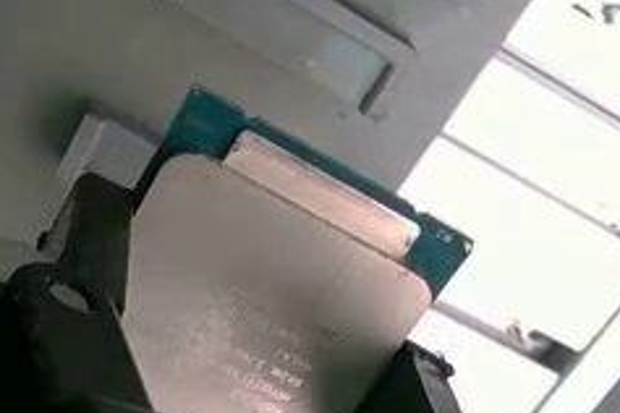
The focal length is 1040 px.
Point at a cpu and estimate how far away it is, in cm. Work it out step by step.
Pixel: (265, 328)
Edge pixels: (129, 230), (377, 375)
Size in pixels = sqrt((377 - 129)^2 + (375 - 230)^2) = 287 px
True size: about 4.1 cm
Distance = focal length * true size / size in pixels = 1040 * 4.1 / 287 = 14.9 cm
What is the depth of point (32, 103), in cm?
24.2
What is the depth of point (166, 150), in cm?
13.3
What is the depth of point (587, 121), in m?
0.250
